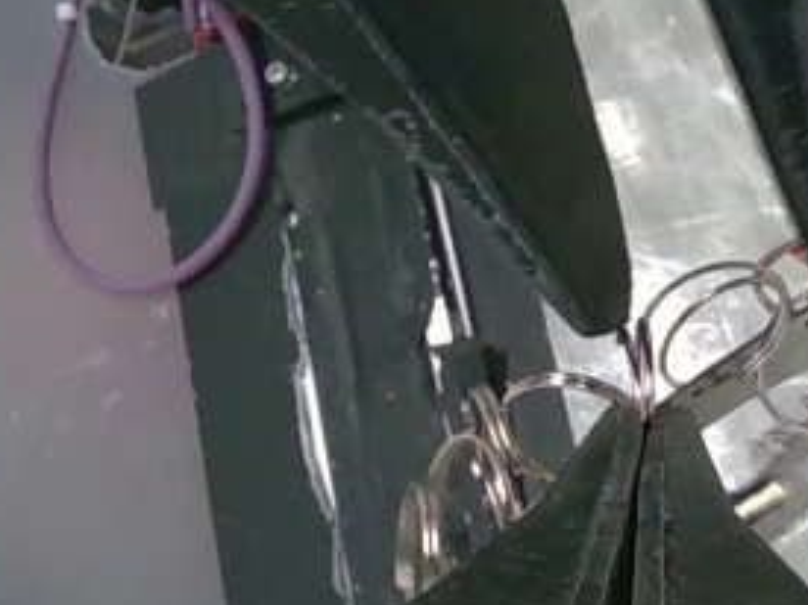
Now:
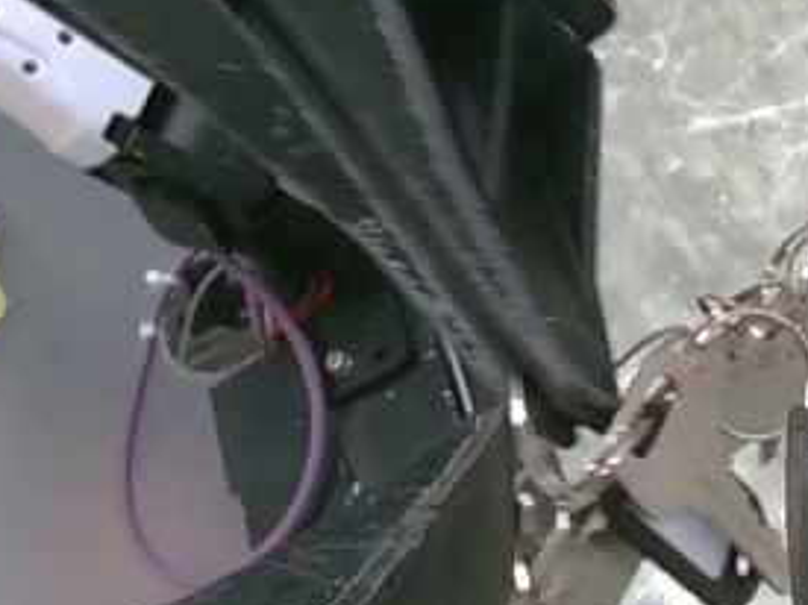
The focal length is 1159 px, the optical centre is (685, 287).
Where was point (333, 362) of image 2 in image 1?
[274, 74]
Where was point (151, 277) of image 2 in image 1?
out of view
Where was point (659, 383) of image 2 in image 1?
moved
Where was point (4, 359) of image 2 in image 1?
out of view
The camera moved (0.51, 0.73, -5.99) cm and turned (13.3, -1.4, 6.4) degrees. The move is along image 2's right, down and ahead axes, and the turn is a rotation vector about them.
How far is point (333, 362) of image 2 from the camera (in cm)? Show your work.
Same point in image 1: (274, 74)
Lens distortion: small
With the camera's turn undone = (274, 74) rotated by (-13.3, 1.4, -6.4) degrees = (304, 390)
Shift in x = 304 - 333 = -29 px
Pixels from centre = 304 - 685 = -381 px
Depth = (focal length · move right - pixels from centre · move ahead) / shift = (1159 · 0.51 - (-381) · (-5.99)) / (-29) = (591.09 - 2282.19) / (-29) = -1691.1 / (-29) = 58.3 cm
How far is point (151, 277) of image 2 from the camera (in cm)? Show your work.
Same point in image 1: out of view, so can't triangulate
Depth by eye ≈ 64.8 cm
